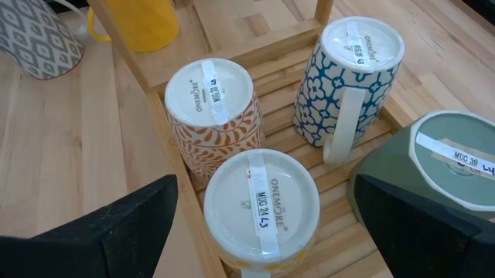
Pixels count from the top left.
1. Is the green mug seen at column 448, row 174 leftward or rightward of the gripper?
Looks like right.
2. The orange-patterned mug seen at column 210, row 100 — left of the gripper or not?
yes
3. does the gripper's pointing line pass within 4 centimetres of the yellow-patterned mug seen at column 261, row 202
yes
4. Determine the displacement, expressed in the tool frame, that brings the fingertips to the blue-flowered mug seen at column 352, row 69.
It's 69 millimetres to the right, 40 millimetres up and 97 millimetres forward in the gripper's frame.
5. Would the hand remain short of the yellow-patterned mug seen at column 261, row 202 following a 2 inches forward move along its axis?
no
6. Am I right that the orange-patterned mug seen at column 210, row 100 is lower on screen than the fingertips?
No.
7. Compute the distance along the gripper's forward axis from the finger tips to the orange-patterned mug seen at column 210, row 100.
Roughly 80 millimetres ahead of the tips.
